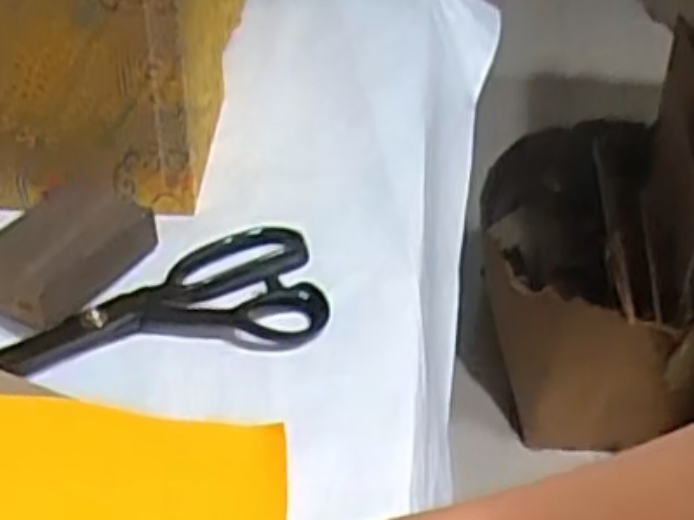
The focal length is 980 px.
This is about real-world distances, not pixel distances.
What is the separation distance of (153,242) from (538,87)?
5.310ft

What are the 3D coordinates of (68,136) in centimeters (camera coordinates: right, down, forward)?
(-16.7, -7.4, 58.1)

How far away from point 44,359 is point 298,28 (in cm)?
40.5

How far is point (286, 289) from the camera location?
0.552 metres

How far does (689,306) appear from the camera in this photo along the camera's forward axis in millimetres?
1242

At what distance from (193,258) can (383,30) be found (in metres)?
0.360

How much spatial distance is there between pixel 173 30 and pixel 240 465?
0.817 ft

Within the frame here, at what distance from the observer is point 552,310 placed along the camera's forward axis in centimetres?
133.3

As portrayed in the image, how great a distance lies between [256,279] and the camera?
1.839ft

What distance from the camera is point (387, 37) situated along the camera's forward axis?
2.787 ft

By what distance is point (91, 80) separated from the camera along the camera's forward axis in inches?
21.89

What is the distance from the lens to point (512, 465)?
1425 millimetres

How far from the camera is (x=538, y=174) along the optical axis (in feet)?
5.016

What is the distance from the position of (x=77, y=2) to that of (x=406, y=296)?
9.39 inches

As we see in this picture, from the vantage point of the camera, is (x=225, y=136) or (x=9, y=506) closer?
(x=9, y=506)

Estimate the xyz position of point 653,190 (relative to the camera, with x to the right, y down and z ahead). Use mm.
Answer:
(362, -79, 1278)

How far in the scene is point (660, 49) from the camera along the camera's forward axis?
2512 mm

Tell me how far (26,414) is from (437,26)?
21.55 inches

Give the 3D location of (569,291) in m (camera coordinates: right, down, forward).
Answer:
(0.278, 0.044, 1.319)
